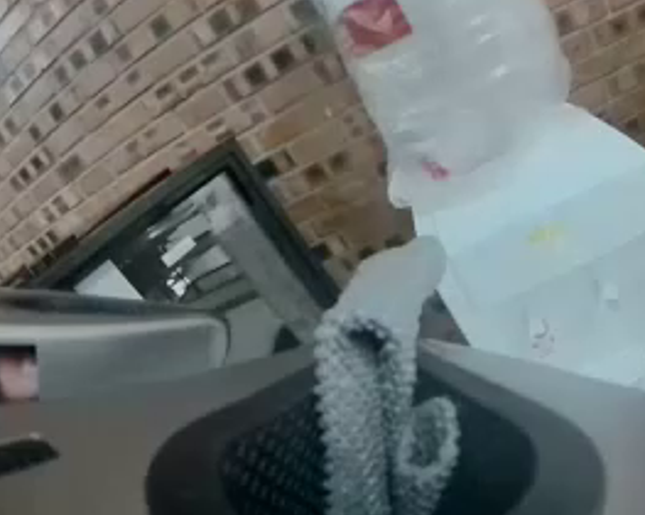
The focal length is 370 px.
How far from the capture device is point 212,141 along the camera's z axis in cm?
73.0

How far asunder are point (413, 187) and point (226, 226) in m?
0.32

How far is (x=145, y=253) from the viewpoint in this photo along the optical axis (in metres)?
0.56

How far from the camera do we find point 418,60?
1.045ft

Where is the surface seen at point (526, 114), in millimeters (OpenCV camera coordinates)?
(223, -151, 344)

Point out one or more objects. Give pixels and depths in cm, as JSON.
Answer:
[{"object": "grey knobbly cloth", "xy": [359, 479], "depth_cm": 9.2}]

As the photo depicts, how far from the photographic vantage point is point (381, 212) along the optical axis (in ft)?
2.56

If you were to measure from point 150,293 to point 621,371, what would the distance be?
74.7 centimetres

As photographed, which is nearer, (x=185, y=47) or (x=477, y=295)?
(x=477, y=295)

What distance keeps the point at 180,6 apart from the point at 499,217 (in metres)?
0.66

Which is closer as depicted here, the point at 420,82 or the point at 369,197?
the point at 420,82

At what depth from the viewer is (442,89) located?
1.102 feet

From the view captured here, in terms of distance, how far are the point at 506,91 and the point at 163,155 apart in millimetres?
698

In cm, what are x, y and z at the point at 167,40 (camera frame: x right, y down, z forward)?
(-31.4, -39.5, 61.8)

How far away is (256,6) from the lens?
561 mm

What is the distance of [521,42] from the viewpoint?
29.2 cm

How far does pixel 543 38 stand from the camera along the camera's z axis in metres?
0.29

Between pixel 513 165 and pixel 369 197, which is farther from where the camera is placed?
pixel 369 197
